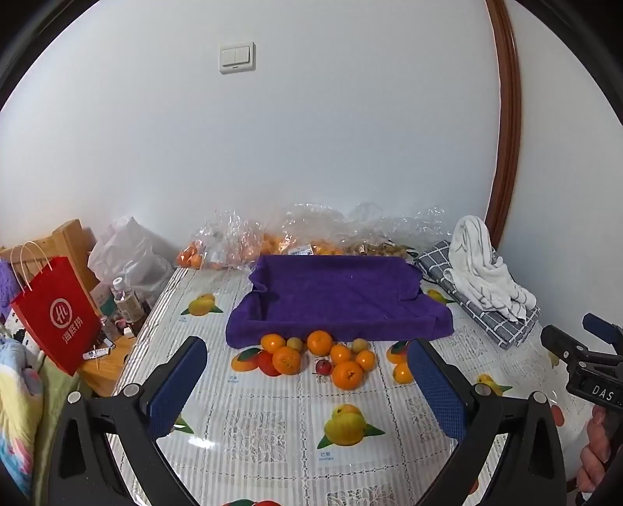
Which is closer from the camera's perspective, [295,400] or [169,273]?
[295,400]

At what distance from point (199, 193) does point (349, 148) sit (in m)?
0.414

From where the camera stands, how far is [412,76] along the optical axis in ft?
1.387

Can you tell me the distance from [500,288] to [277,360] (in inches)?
18.14

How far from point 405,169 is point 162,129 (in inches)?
26.41

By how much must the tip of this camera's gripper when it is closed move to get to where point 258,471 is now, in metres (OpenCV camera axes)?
(-0.057, 0.201, 0.071)

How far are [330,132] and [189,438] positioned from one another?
0.663 metres

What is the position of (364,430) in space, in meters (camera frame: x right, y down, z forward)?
(0.072, 0.205, 0.250)

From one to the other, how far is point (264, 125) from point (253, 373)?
21.15 inches

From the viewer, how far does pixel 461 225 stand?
1.666 feet

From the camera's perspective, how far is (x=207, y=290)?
1.572 ft

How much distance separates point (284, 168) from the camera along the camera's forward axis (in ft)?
1.852

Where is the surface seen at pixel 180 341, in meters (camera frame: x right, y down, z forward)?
(-0.223, 0.124, 0.363)

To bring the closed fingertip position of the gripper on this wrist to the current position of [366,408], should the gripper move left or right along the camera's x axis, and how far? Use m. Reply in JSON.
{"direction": "right", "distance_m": 0.080}

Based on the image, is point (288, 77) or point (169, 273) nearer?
point (288, 77)

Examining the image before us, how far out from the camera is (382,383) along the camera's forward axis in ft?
1.020

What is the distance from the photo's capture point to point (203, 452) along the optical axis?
0.696ft

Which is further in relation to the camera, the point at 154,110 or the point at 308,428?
the point at 154,110

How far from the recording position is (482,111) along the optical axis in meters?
0.451

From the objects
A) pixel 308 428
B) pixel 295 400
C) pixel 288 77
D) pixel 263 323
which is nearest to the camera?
pixel 308 428

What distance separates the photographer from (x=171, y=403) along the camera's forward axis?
0.226 ft

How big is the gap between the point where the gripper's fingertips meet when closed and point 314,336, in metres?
0.233

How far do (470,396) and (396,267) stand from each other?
49.2 centimetres

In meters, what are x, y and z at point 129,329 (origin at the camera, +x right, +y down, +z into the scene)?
(-0.517, 0.172, 0.537)

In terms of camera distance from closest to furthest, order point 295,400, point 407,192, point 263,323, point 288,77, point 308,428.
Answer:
point 308,428 → point 295,400 → point 263,323 → point 288,77 → point 407,192

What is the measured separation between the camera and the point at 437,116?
0.481 meters

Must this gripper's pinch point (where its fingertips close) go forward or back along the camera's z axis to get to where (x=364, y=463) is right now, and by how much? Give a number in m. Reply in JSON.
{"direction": "forward", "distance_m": 0.080}
